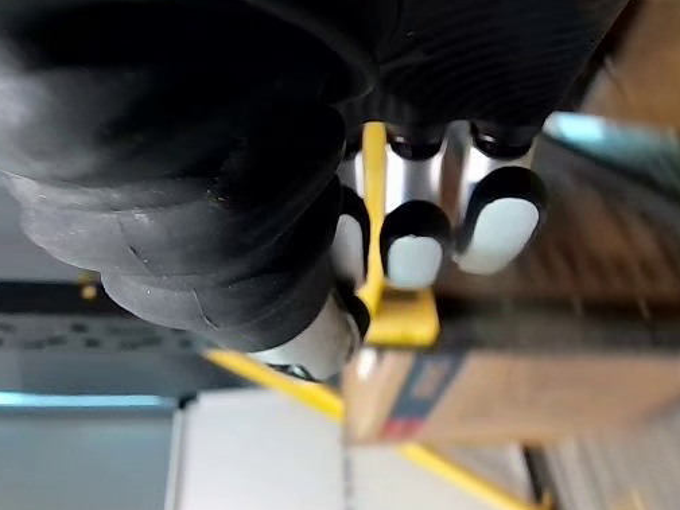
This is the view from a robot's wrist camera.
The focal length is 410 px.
> Please give distance of the surface at [453, 486] from the surface at [299, 283].
A. 2004 millimeters
B. 1287 millimeters
B
> Looking at this photo, what's the depth of the surface at [294, 292]?
A. 50 millimeters
B. 83 millimeters
C. 140 millimeters
B
> In three-dimensional space, how far apart are the surface at [544, 471] and the surface at [294, 292]?
A. 2408 millimeters
B. 1197 millimeters
C. 4845 millimeters
D. 9747 millimeters
B
